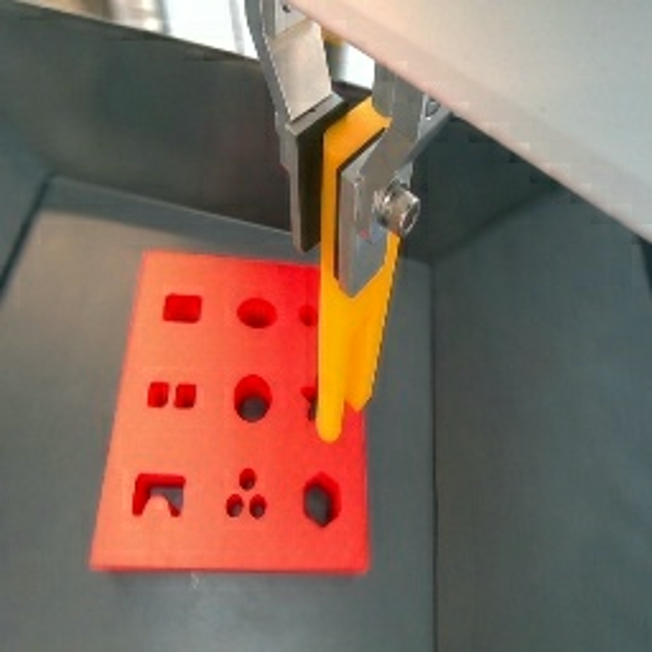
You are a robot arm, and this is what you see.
<question>What is the distance between the camera and the surface at (80,174)? Round it.</question>
<answer>Estimated at 49 centimetres.</answer>
<question>Need depth of the surface at (215,347) from the camera. Round it.</question>
<answer>Depth: 39 centimetres.</answer>
<question>Give me the depth of the surface at (49,289). Round it.</question>
<answer>Maybe 44 centimetres.</answer>
<question>For the log: distance between the surface at (215,347) and the surface at (49,289)? Round it.</question>
<answer>I'd say 21 centimetres.</answer>
<question>How far from the camera would you say the surface at (444,574) is? Round it.</question>
<answer>The camera is 38 centimetres from the surface at (444,574).</answer>
